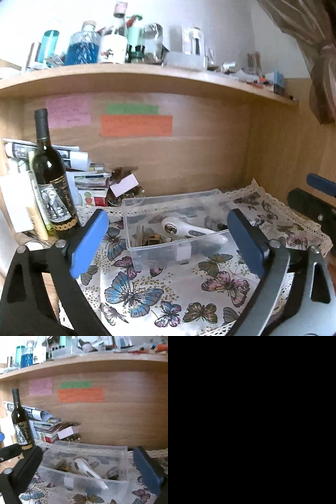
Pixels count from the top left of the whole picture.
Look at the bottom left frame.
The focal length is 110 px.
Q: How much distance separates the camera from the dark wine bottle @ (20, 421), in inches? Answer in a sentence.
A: The camera sees the dark wine bottle @ (20, 421) at a depth of 14.9 inches.
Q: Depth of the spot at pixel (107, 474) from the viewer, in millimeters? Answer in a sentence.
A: The spot at pixel (107, 474) is at a depth of 331 millimeters.
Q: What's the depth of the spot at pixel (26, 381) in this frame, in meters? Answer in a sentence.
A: The estimated depth of the spot at pixel (26, 381) from the camera is 0.526 meters.
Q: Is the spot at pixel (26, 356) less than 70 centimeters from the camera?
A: Yep
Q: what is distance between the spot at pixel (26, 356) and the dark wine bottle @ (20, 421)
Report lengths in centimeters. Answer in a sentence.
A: The actual distance between the spot at pixel (26, 356) and the dark wine bottle @ (20, 421) is close to 23.6 centimeters.
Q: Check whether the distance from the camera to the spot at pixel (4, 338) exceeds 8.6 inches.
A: Yep
